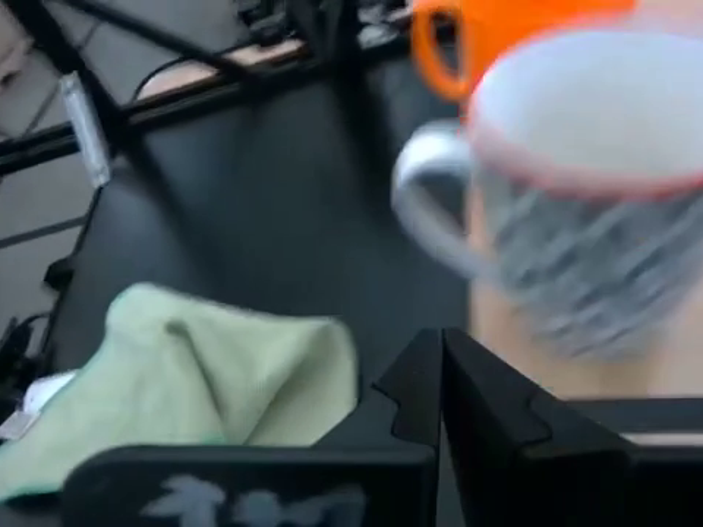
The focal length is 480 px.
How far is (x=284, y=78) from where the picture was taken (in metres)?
0.694

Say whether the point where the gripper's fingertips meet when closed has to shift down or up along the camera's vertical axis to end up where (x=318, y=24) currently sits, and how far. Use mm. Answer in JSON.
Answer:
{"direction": "up", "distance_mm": 265}

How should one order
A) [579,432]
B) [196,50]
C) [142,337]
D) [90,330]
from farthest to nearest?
[196,50]
[90,330]
[142,337]
[579,432]

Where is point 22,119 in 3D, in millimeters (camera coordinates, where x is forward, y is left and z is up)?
(2764, 1807, 797)

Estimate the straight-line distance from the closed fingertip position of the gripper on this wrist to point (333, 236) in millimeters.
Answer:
378

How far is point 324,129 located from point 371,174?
11.7 cm

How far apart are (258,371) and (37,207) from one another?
2323mm

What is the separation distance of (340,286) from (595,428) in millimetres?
381

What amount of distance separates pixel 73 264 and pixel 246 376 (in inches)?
13.02

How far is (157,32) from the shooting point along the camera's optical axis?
25.15 inches

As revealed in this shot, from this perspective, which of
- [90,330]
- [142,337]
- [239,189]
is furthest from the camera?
[239,189]

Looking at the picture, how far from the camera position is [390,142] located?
54.9cm

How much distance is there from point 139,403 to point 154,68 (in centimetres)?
63.8

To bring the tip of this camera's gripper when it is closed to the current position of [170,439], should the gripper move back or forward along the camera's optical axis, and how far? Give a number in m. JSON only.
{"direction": "forward", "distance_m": 0.222}

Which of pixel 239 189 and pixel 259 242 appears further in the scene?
pixel 239 189

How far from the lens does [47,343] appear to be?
1.619ft

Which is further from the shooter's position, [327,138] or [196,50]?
[196,50]

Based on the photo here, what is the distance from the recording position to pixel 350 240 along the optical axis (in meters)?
0.470

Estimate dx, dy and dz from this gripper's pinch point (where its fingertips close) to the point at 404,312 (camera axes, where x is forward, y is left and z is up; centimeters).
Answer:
(29.5, -2.6, -2.2)

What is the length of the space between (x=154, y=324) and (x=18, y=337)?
0.143m

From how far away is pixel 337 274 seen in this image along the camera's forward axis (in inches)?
17.62

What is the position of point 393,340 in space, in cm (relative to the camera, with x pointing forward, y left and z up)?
(38.8, -3.5, -6.3)

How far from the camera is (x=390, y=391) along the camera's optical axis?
7.2 cm

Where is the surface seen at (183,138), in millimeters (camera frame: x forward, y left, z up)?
(672, 228, 172)

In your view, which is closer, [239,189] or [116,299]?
[116,299]

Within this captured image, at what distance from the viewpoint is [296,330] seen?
368 mm

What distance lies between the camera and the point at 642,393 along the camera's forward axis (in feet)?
1.000
